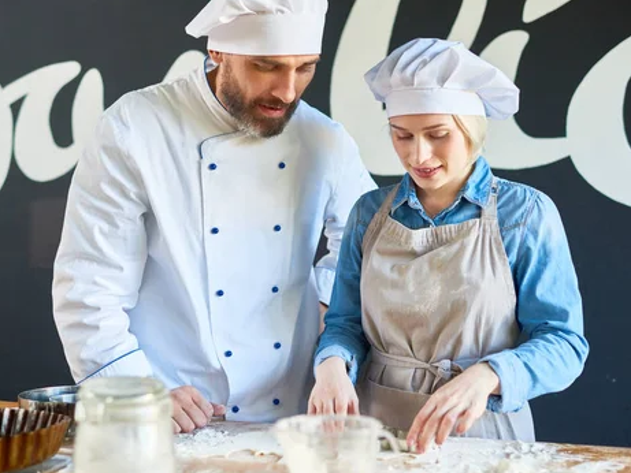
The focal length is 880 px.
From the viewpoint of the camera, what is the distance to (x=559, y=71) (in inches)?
116

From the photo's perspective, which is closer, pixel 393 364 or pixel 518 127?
pixel 393 364

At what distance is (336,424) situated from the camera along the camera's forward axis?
108 centimetres

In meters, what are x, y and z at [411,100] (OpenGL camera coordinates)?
(0.19, 0.27, -1.78)

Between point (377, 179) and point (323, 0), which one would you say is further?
point (377, 179)

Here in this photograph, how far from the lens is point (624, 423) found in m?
2.97

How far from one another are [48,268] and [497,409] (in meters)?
2.32

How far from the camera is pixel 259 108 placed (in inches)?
76.7

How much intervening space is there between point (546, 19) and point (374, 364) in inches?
62.6

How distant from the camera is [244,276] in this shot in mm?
2020

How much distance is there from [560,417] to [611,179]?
0.81 metres

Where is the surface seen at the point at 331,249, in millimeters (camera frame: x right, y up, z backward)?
(41, -33, -2248)

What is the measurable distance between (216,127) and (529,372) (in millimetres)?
897

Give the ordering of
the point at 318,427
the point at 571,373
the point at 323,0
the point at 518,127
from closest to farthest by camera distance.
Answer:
1. the point at 318,427
2. the point at 571,373
3. the point at 323,0
4. the point at 518,127

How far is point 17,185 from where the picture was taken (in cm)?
349

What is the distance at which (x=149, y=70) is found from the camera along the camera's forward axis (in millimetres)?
3348

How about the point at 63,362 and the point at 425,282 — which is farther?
the point at 63,362

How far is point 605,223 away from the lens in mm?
2942

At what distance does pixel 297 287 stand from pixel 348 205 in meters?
0.25

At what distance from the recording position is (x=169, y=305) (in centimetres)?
204

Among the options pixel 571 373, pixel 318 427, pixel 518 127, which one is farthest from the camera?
pixel 518 127

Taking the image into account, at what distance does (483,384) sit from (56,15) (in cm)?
256

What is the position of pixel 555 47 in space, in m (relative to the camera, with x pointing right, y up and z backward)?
(0.79, 0.63, -2.95)
